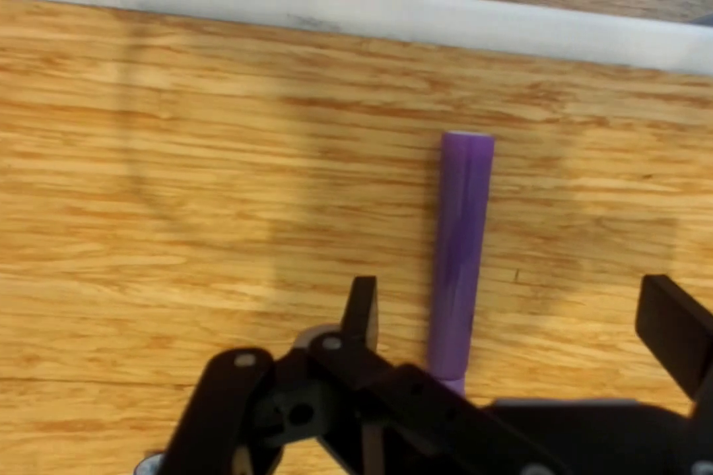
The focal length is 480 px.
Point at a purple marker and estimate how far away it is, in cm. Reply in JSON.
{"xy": [467, 147], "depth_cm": 16.2}
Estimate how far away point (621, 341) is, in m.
0.20
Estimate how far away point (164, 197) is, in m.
0.17
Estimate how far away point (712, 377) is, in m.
0.10
